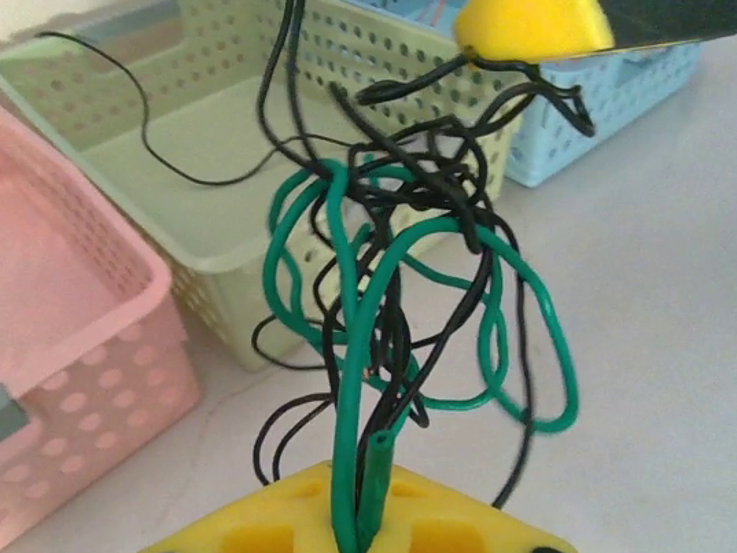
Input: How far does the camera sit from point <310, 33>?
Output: 405 mm
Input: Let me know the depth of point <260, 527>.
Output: 71 mm
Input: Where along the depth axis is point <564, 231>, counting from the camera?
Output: 321 mm
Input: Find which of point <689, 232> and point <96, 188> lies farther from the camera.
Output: Point <689, 232>
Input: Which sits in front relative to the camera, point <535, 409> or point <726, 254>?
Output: Point <535, 409>
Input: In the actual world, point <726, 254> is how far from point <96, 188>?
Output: 326 mm
